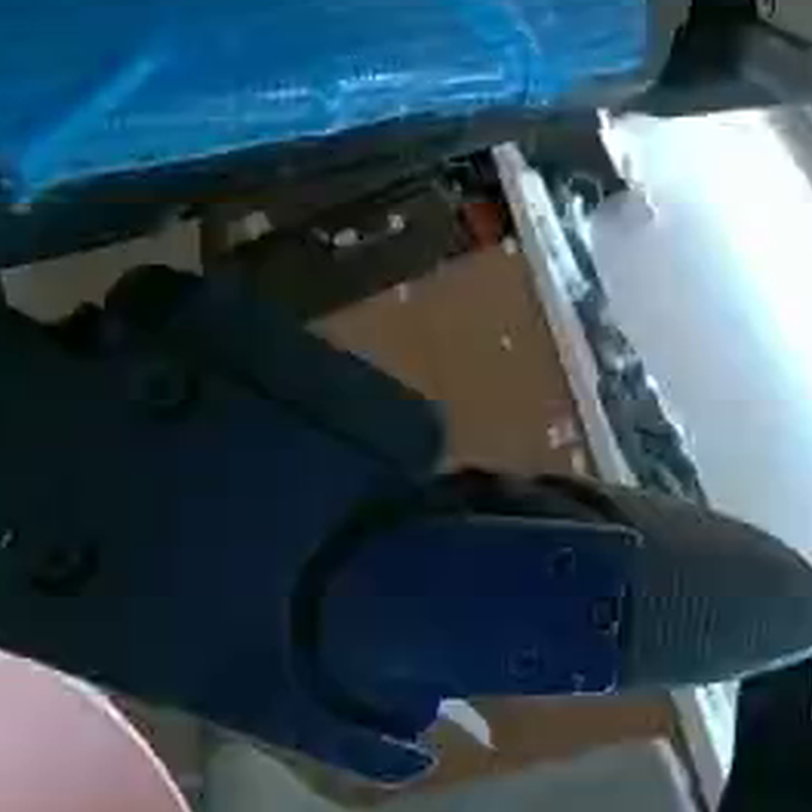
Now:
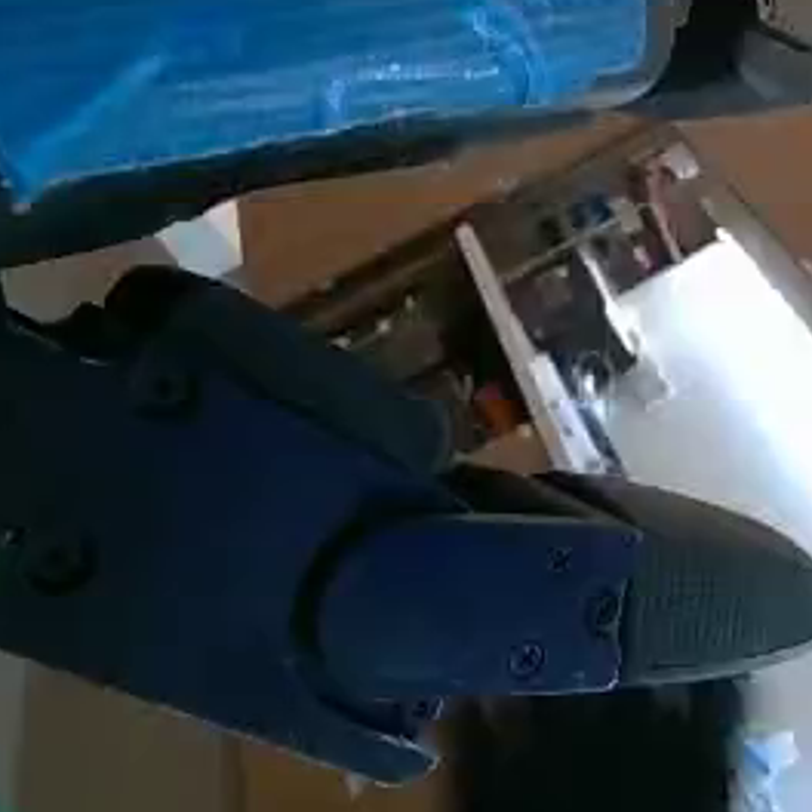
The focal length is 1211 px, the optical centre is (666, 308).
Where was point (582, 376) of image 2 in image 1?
[571, 198]
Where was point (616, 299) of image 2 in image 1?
[612, 123]
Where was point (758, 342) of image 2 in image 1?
[750, 182]
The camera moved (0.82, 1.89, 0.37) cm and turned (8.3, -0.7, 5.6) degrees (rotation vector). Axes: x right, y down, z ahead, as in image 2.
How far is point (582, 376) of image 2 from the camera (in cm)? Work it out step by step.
Match in image 1: (571, 198)
Lens distortion: small
With the camera's turn undone = (571, 198) rotated by (-8.3, 0.7, -5.6) degrees = (584, 383)
Parallax in y = 383 - 376 = 7 px, too small to triangulate
Depth ~ 345.5 cm
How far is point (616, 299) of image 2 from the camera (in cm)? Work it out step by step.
Match in image 1: (612, 123)
Lens distortion: small
With the camera's turn undone = (612, 123) rotated by (-8.3, 0.7, -5.6) degrees = (618, 305)
Parallax in y = 305 - 299 = 6 px, too small to triangulate
Depth ~ 372.0 cm
